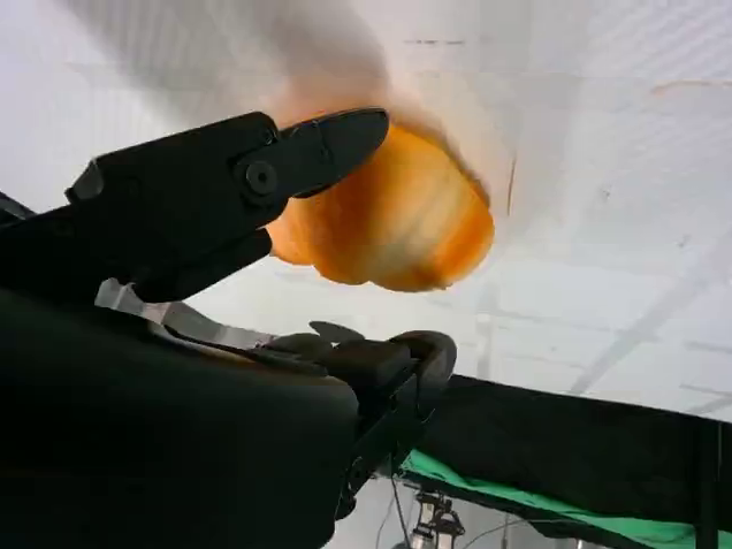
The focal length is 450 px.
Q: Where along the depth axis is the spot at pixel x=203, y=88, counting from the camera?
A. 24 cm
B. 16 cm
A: B
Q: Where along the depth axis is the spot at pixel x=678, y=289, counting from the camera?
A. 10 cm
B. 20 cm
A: B
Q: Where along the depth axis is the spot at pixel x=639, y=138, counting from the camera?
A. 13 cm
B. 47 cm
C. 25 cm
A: A
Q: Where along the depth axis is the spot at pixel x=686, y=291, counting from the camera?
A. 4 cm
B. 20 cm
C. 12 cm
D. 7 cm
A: B
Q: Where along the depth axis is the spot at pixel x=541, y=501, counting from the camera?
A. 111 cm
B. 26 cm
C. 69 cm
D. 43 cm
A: C
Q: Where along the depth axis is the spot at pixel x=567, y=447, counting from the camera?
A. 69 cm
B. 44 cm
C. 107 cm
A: A
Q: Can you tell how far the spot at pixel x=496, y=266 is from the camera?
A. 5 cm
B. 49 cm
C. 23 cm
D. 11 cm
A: C
